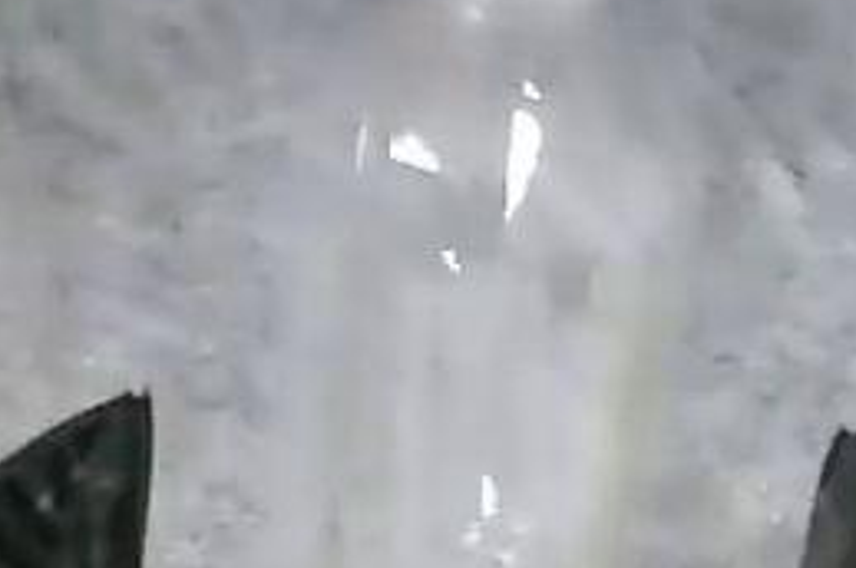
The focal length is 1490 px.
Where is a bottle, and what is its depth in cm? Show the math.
Position in the image: (484, 295)
Endpoints: (297, 347), (661, 395)
Size in pixels = √((661 - 297)² + (395 - 347)²) = 367 px
Real size ≈ 4.6 cm
Distance = focal length × real size / size in pixels = 1490 × 4.6 / 367 = 18.7 cm
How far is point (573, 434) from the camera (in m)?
0.187
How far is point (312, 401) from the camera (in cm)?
18.3
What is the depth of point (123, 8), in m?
0.163
